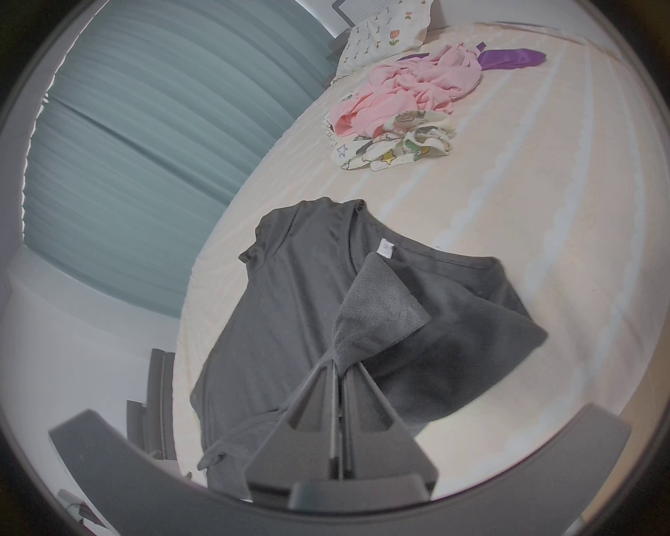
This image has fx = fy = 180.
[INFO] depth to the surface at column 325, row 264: 222 millimeters
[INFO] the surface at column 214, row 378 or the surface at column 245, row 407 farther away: the surface at column 214, row 378
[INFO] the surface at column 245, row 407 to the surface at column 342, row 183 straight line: 385 millimeters
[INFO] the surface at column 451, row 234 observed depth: 142 millimeters
